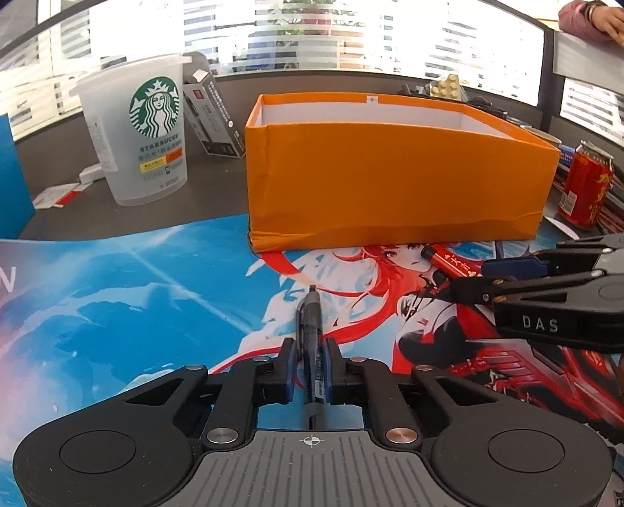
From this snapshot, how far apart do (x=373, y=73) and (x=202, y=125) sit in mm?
299

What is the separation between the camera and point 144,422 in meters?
0.056

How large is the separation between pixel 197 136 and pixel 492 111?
0.503 meters

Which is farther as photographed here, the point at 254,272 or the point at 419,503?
the point at 254,272

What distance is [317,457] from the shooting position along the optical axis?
50 mm

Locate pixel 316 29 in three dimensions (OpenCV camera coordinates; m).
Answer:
(0.007, -0.375, 0.409)

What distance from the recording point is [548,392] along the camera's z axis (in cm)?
13.4

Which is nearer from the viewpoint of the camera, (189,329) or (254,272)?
(189,329)

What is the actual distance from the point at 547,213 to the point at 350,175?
319 mm

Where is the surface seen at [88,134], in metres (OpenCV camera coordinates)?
(-0.411, -0.226, 0.421)

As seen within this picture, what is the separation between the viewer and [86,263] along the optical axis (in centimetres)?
24.0

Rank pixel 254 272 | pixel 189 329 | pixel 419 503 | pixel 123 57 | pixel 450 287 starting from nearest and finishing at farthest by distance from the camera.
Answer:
pixel 419 503
pixel 189 329
pixel 450 287
pixel 254 272
pixel 123 57

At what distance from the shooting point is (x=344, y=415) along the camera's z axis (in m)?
0.132

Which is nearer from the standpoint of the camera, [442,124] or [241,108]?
[442,124]

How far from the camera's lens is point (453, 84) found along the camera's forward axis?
47.0 cm

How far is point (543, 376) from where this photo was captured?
0.472 feet

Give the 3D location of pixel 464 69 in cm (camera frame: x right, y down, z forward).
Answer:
(29.9, -37.0, 47.1)

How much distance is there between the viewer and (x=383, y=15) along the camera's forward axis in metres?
0.402

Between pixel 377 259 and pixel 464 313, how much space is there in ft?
0.269

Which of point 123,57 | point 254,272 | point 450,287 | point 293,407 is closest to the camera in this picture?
point 293,407

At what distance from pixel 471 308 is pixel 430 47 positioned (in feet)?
1.648

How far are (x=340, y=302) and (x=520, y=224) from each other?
0.206 metres

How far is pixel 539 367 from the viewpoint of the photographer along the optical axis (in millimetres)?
150
